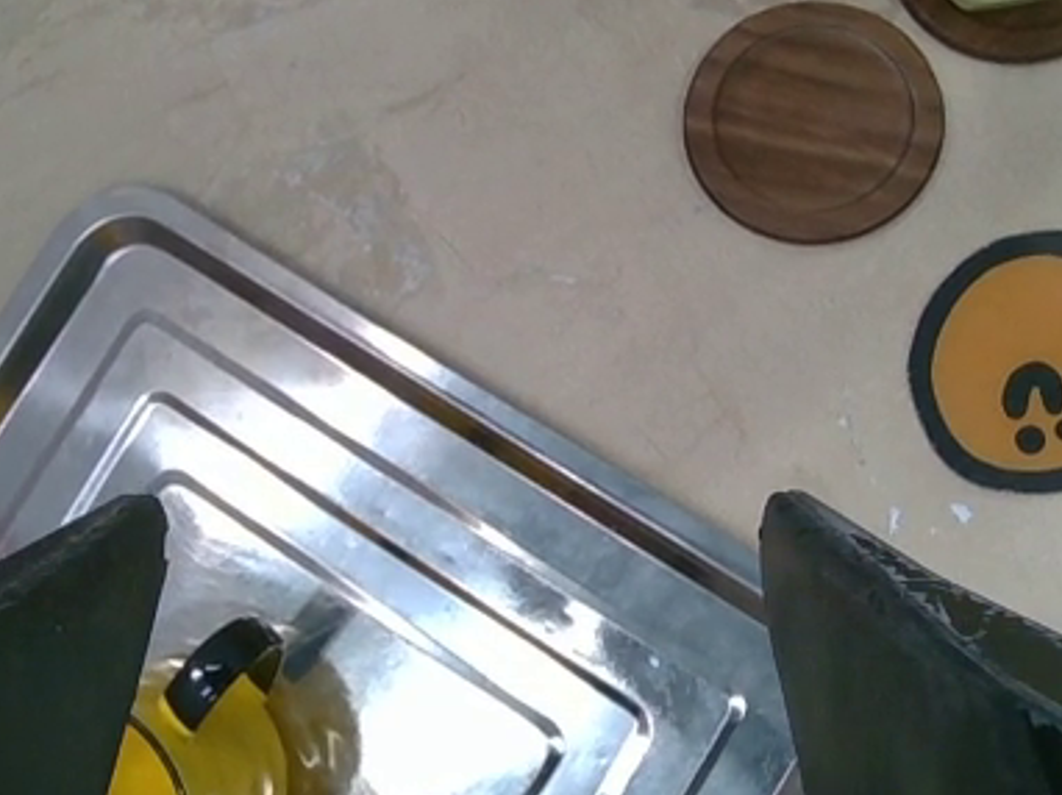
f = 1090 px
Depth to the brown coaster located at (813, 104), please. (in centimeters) Approximately 38.4 centimeters
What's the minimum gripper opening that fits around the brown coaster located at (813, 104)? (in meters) Approximately 0.090 meters
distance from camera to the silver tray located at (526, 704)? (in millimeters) Approximately 371 millimeters
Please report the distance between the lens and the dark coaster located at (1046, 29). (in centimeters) Approximately 37.6 centimeters
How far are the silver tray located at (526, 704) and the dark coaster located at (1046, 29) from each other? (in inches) Approximately 11.7 inches
